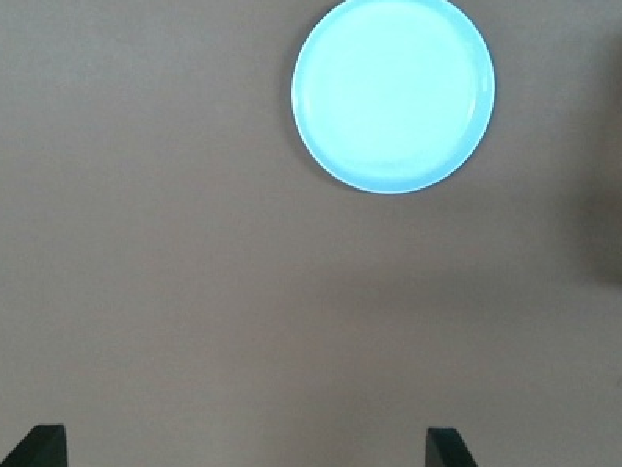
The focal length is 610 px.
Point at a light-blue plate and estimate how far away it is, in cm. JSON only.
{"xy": [392, 76], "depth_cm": 56.6}
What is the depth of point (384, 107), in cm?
57.2
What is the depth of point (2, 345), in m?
0.631
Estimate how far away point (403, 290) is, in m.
0.613
